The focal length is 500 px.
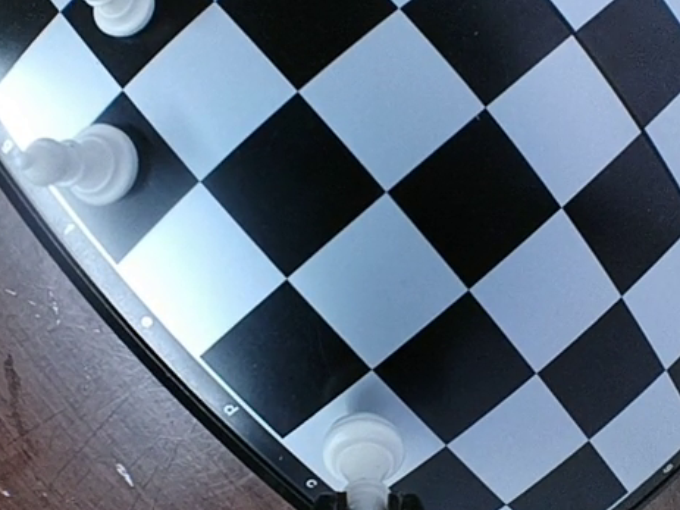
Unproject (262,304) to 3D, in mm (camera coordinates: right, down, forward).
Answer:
(-19, 12, 121)

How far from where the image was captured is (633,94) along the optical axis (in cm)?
11.0

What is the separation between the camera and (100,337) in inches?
5.55

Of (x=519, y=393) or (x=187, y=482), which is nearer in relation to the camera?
(x=519, y=393)

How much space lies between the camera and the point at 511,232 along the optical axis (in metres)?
0.117

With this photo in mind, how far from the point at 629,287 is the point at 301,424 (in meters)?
0.096

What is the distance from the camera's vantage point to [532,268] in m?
0.119

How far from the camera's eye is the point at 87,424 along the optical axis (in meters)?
0.147

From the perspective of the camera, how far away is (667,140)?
0.112 meters

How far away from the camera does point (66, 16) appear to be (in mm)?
108

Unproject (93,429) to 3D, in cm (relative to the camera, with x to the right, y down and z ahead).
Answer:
(-8.3, 5.9, 14.7)

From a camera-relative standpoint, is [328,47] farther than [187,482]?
No

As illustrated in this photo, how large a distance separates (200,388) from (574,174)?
0.366 ft

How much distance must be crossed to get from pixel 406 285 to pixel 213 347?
0.167ft

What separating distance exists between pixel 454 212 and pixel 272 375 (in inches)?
2.40

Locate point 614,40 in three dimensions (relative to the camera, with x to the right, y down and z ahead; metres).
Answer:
(0.071, -0.056, 0.108)

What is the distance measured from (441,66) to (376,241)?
0.146ft

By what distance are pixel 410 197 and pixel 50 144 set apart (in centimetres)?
8.0

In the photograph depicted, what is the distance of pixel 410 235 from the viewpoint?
0.118 m

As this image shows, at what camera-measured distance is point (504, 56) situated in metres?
0.110
